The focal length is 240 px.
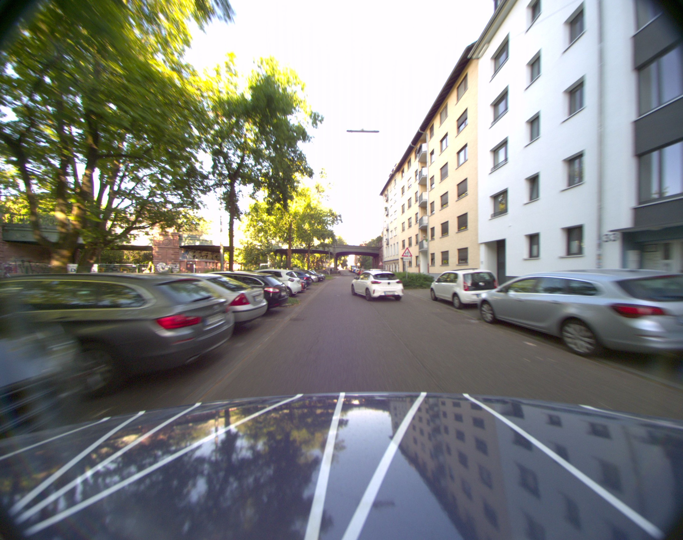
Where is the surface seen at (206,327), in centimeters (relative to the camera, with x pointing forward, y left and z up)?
(362, 206, -82)

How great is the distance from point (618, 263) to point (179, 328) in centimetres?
1294

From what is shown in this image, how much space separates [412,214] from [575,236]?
22206mm

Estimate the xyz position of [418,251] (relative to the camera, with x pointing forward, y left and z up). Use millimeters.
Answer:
(29497, -9361, 2564)

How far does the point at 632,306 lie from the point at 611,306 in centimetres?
24

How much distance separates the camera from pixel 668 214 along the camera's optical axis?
7.34 meters

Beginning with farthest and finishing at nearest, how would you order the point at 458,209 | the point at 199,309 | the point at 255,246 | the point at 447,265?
1. the point at 255,246
2. the point at 447,265
3. the point at 458,209
4. the point at 199,309

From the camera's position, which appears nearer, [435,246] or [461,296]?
[461,296]

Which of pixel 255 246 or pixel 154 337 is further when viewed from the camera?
pixel 255 246

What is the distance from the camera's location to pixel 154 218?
16.0 metres

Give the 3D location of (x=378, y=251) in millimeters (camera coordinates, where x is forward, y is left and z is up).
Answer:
(56116, -8402, 4867)

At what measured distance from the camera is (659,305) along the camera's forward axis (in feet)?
12.3

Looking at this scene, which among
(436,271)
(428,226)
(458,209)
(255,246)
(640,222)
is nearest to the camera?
(640,222)

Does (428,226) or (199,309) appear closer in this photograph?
(199,309)

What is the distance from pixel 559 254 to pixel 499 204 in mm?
6111

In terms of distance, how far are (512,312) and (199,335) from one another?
6588mm

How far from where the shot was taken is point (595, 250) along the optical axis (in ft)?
30.1

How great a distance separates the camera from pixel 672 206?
7242 mm

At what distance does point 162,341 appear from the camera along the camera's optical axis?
2933mm

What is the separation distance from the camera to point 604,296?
3.98m

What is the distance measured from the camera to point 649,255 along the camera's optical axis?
8.41 meters

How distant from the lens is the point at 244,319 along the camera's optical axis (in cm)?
532

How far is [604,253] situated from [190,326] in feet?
42.7
